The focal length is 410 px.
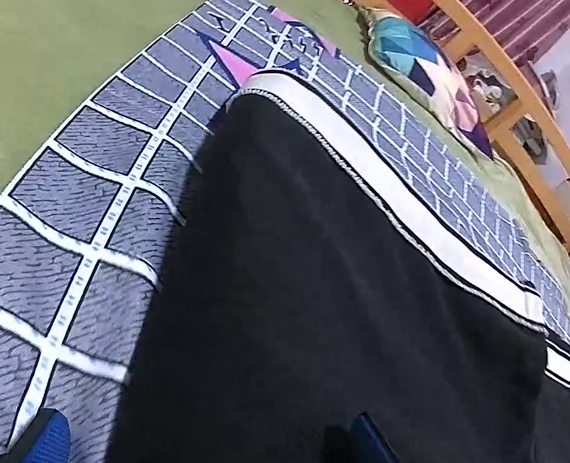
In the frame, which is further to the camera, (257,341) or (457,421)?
(457,421)

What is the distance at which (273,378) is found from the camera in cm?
12.5

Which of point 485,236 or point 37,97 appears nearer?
point 37,97

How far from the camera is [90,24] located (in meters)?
0.240

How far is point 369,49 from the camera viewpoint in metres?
0.730

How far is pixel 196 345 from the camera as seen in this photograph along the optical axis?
121 mm

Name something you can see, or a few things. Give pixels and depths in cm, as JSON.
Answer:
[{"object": "patterned pillow", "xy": [418, 62], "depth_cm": 74.7}, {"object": "grey grid blanket", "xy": [84, 214], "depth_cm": 14.1}]

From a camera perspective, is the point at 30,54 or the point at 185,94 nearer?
the point at 30,54

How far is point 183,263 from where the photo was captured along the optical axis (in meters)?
0.143

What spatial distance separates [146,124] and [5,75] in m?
0.081

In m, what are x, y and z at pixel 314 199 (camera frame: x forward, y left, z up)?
(0.195, -0.014, 0.015)

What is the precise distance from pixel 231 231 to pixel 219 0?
0.337 meters

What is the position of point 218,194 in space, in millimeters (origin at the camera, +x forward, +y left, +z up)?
(166, 27, 15)

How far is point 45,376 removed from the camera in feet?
0.318

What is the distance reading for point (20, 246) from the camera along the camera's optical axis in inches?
4.55

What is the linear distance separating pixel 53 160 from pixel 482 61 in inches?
89.37

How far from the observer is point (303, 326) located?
0.146m

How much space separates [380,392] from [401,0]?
230.1cm
